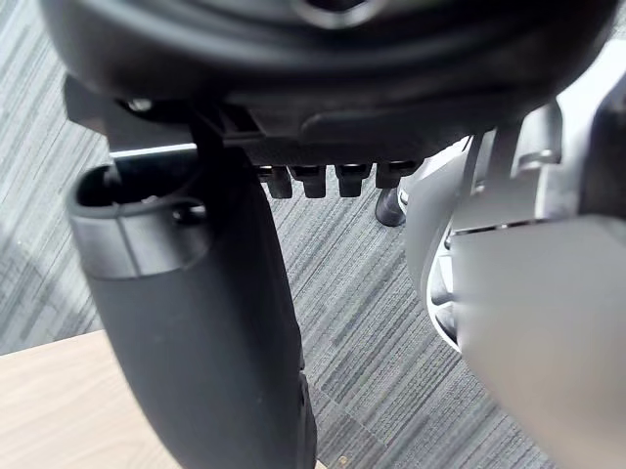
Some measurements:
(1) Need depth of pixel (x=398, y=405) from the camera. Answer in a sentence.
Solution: The depth is 0.561 meters.
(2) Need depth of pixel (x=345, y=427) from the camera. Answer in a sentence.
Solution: The depth is 0.578 meters.
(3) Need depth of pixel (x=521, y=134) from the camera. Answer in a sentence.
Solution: The depth is 0.078 meters.
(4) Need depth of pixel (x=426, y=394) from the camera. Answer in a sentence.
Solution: The depth is 0.552 meters.
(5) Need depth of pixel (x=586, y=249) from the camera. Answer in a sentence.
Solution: The depth is 0.061 meters.
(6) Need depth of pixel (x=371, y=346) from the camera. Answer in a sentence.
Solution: The depth is 0.574 meters.
